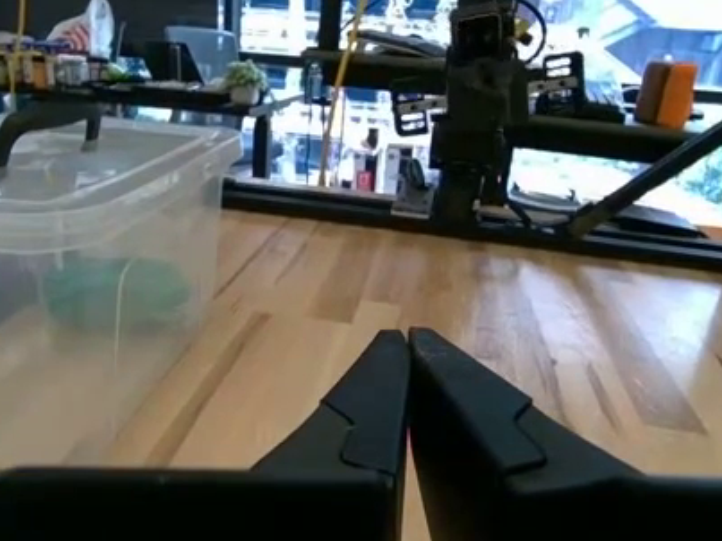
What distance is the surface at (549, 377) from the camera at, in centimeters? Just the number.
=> 44.8
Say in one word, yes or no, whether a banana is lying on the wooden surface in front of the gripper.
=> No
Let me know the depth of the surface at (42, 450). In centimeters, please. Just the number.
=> 32.3
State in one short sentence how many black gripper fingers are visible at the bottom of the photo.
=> There are two black gripper fingers.
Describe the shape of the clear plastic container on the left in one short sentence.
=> The clear container is box-shaped with rounded corners.
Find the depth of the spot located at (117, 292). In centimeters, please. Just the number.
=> 33.5
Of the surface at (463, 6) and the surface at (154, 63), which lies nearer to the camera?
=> surface at (463, 6)
